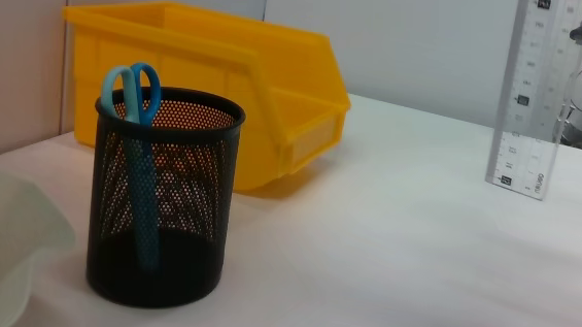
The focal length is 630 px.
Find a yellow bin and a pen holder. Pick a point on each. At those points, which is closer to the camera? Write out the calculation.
Yellow bin: at (275, 70), depth ≈ 60.4 cm
Pen holder: at (189, 149), depth ≈ 32.8 cm
Compare the depths: 32.8 < 60.4
Closer: pen holder
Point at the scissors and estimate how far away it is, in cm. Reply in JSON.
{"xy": [140, 156], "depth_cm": 32.6}
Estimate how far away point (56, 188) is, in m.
0.474
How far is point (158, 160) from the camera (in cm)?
32.7
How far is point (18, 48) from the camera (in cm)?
51.5
